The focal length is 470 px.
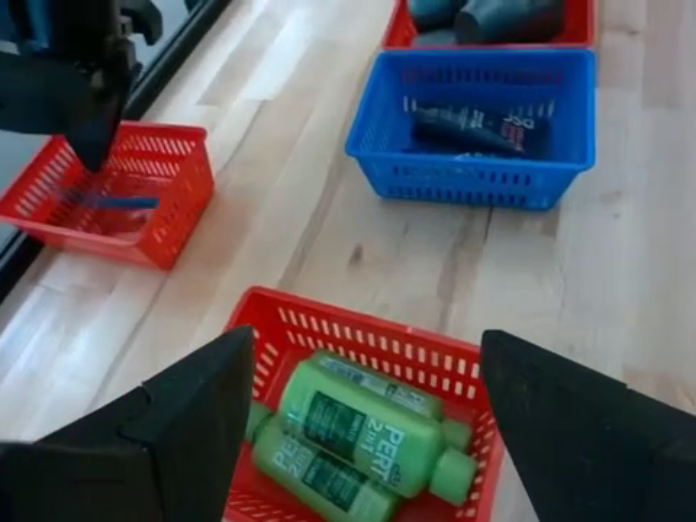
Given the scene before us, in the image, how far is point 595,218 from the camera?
1.046ft

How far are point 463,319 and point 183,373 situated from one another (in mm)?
236

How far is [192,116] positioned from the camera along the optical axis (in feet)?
1.49

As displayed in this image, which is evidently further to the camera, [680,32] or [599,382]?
[680,32]

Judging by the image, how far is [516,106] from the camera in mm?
367

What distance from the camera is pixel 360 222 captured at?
350 mm

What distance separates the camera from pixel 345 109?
424mm

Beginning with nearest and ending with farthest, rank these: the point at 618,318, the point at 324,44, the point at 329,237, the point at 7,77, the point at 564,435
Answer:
1. the point at 564,435
2. the point at 7,77
3. the point at 618,318
4. the point at 329,237
5. the point at 324,44

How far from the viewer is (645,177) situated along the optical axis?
0.33 metres

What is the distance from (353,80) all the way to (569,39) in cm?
18.4

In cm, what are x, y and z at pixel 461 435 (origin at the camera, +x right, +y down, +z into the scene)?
(5.5, 8.5, 23.0)

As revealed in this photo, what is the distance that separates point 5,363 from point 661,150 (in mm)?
502

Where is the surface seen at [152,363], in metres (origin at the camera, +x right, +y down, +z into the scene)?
(-0.133, 0.069, 0.312)

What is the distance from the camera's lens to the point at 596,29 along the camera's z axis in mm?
435

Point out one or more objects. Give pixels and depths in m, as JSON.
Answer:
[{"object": "green bottles", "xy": [357, 432], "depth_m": 0.218}]

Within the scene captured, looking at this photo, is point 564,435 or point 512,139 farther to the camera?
point 512,139

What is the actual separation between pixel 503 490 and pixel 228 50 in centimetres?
48.9

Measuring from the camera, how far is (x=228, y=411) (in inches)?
3.32
